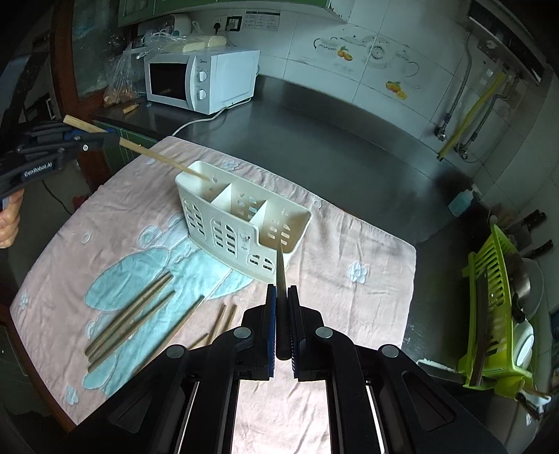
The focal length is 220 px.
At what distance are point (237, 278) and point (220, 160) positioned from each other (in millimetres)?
331

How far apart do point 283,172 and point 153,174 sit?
0.343m

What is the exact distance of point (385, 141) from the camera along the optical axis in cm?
78.1

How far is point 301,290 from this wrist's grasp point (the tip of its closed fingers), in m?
0.248

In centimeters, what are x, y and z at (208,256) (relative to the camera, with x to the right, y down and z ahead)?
(-12.7, 3.3, 37.3)

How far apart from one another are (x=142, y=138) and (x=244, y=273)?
0.730 meters

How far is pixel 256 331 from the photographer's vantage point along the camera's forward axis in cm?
7.7

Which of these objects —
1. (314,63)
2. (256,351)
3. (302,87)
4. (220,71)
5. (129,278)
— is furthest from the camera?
(302,87)

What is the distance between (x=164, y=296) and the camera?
0.315 m

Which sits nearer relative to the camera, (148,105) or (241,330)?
(241,330)

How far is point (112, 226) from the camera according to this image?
0.360 meters

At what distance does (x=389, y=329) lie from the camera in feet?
1.141

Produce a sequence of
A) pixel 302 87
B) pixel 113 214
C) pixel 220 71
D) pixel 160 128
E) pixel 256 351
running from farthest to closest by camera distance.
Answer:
pixel 302 87 > pixel 160 128 > pixel 220 71 > pixel 113 214 > pixel 256 351

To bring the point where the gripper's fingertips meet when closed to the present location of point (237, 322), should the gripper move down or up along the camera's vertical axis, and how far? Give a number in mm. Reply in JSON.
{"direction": "down", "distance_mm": 97}

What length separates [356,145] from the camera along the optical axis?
75.6 centimetres

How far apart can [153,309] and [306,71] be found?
98.8 centimetres

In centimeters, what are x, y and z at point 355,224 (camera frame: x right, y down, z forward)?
(17.9, -3.2, 47.9)

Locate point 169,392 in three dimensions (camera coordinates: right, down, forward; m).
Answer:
(-0.031, 0.043, 0.043)

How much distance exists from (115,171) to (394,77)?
154.9 cm

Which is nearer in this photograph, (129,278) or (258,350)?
(258,350)

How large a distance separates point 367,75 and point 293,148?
1.558 ft

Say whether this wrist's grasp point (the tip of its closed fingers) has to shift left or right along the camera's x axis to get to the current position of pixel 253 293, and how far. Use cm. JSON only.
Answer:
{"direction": "left", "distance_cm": 4.4}

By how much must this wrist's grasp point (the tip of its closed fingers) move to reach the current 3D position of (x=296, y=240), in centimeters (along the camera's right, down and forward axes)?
(2.4, -3.3, 16.4)

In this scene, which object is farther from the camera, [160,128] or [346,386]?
[160,128]

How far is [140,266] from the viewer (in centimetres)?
33.1

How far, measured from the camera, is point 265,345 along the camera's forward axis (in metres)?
0.069

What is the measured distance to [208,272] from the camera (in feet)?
1.168
